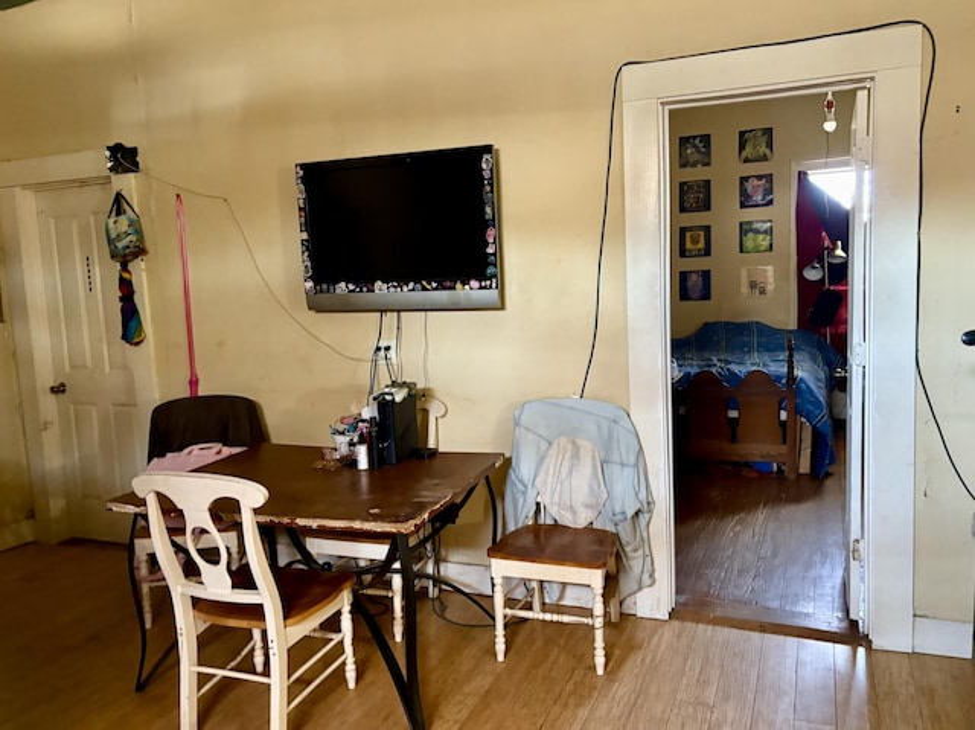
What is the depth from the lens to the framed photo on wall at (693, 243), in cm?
646.5
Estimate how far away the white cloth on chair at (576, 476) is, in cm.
291.4
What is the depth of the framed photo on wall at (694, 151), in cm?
636.3
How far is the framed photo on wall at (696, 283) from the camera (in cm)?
649.6
